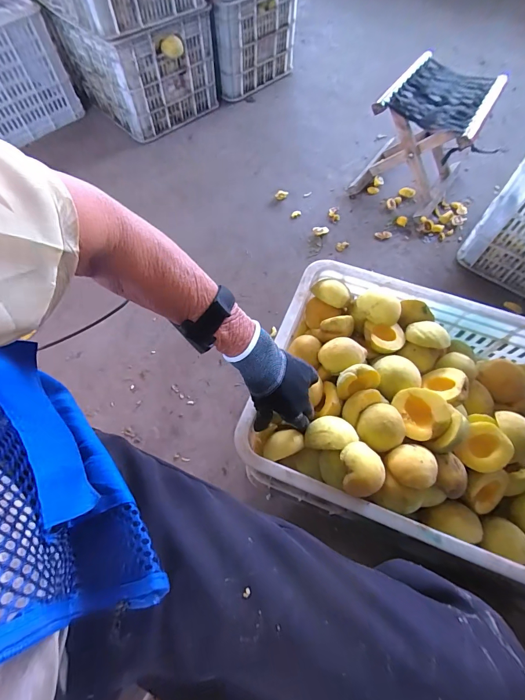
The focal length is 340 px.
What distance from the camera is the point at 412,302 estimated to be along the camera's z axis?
55.6cm

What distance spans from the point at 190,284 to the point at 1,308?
157 millimetres

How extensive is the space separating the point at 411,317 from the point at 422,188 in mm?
658

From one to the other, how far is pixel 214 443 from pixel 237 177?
855 millimetres

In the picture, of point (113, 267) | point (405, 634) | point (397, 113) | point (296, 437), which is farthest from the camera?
point (397, 113)

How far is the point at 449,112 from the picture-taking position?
33.07 inches

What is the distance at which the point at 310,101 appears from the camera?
1.245 meters

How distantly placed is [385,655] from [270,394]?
0.801ft

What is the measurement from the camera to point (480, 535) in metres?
0.418

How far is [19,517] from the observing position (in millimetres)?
182

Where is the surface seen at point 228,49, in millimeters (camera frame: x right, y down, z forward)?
(-112, -991, 1124)

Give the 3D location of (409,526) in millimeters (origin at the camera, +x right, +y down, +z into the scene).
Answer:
(169, 204, 393)

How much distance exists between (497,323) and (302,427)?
360 millimetres

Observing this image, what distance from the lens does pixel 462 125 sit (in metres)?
0.792

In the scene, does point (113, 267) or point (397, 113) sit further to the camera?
point (397, 113)

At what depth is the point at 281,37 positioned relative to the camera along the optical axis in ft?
4.037

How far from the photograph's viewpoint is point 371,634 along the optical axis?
8.46 inches

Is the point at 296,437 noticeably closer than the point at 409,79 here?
Yes

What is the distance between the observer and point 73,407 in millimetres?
315

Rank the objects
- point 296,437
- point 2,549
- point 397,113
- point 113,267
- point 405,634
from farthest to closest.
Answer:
point 397,113 > point 296,437 > point 113,267 > point 405,634 > point 2,549

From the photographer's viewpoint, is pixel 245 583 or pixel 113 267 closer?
pixel 245 583

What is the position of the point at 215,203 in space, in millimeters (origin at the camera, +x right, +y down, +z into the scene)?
(-147, -463, 1073)

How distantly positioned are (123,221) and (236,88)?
126.5 centimetres
